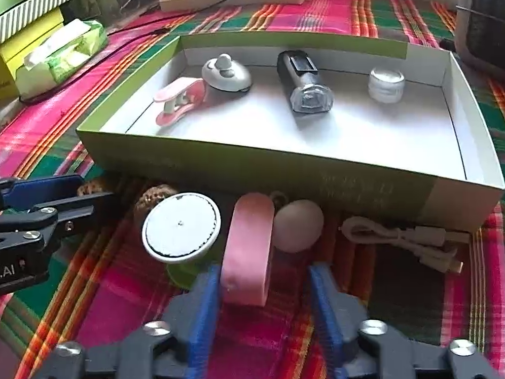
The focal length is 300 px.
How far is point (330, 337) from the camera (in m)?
0.08
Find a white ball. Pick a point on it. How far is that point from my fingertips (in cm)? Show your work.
Where the fingertips would meet: pixel (263, 277), depth ≈ 12.9 cm
White ball: pixel (300, 220), depth ≈ 12.9 cm
Ahead = object depth − fingertip depth = 12.9 − 12.9 = 0.0 cm
Right of the fingertips ≈ 1.6 cm
Down from the fingertips ≈ -2.5 cm
Total distance = √(ahead² + right² + down²) = √(0.0² + 1.6² + (-2.5)²) = 3.0 cm
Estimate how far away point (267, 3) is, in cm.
39.9
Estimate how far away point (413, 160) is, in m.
0.17
